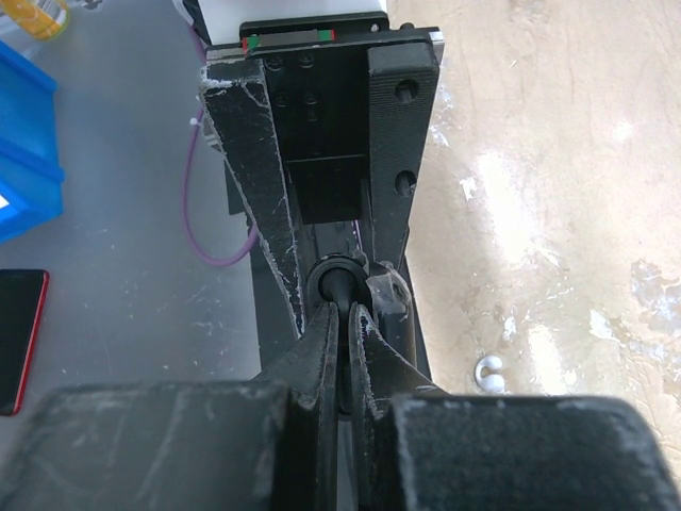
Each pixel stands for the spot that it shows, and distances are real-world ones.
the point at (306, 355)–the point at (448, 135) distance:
0.356 m
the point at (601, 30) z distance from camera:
0.391 m
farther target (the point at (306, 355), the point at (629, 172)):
the point at (629, 172)
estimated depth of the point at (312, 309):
0.156 m
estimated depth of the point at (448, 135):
0.403 m
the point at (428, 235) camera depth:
0.385 m
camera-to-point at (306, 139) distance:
0.159 m
